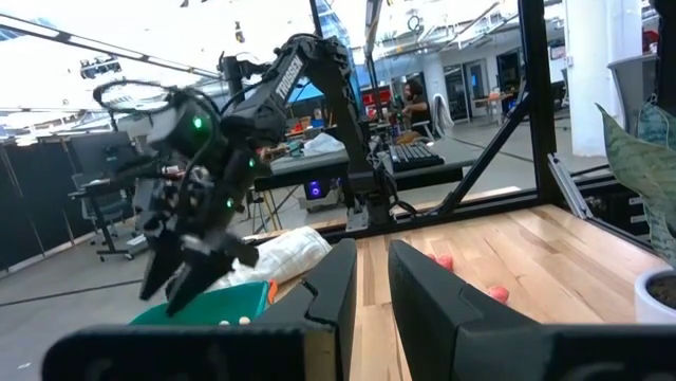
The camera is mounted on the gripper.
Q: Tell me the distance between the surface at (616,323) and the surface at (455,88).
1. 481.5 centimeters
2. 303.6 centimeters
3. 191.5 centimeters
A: 1
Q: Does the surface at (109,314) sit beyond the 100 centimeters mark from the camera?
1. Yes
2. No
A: 1
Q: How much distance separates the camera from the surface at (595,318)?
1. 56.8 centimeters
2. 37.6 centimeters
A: 2
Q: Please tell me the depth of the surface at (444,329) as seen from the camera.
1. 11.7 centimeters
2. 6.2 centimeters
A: 2
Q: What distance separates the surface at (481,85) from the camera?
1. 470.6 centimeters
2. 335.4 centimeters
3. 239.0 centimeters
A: 1
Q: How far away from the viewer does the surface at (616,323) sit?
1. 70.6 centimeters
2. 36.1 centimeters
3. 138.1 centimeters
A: 2
